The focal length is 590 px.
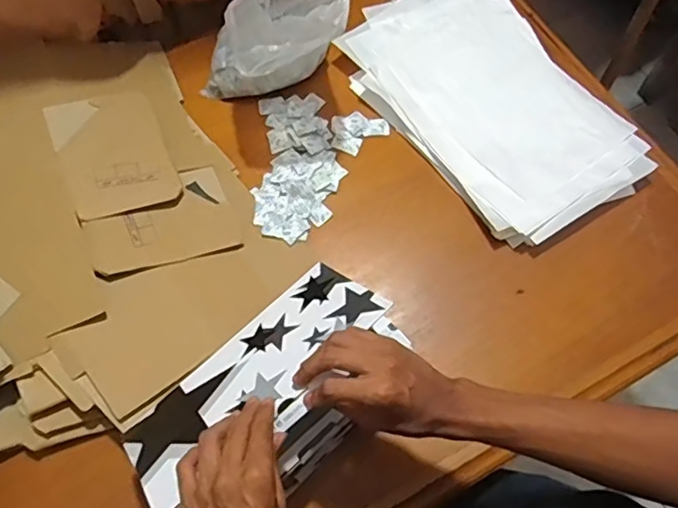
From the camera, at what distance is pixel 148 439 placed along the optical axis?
0.59 metres

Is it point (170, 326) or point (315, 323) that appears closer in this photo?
point (315, 323)

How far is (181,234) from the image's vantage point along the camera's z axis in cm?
76.9

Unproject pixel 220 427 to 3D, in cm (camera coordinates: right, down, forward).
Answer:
(-10.3, 15.1, 52.0)

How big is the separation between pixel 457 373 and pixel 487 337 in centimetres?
6.1

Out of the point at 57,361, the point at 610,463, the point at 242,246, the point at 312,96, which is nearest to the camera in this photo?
the point at 610,463

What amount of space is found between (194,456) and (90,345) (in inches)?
10.06

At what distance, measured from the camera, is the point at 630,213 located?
2.674 ft

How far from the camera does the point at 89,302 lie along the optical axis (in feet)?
2.31

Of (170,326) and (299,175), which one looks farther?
(299,175)

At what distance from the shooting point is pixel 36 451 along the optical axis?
0.69m

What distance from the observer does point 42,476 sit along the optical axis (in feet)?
2.36

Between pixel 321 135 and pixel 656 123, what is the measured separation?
151.6 centimetres

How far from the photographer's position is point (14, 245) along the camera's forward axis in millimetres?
712

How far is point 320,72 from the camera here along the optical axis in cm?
91.6

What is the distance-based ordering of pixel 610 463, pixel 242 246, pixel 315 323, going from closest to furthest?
pixel 610 463 < pixel 315 323 < pixel 242 246

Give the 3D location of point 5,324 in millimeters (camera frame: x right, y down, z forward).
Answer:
(-385, 81, 685)

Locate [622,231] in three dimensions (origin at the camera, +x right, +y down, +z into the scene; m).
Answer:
(0.389, -0.031, 0.807)

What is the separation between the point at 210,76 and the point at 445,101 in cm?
36.0

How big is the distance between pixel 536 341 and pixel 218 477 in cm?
46.4

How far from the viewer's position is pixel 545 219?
0.79m

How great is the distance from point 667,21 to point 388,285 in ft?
4.44

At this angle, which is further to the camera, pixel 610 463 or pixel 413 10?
pixel 413 10
